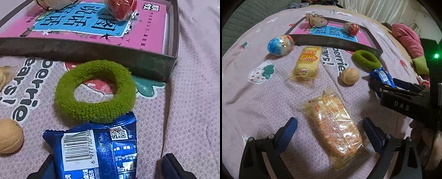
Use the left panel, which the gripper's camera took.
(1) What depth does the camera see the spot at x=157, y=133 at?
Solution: 5.1 inches
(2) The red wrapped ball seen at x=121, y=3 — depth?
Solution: 9.0 inches
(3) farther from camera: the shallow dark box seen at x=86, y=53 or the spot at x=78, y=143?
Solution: the shallow dark box seen at x=86, y=53
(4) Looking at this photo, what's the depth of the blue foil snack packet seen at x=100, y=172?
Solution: 3.5 inches
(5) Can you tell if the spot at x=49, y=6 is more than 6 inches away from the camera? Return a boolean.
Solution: true
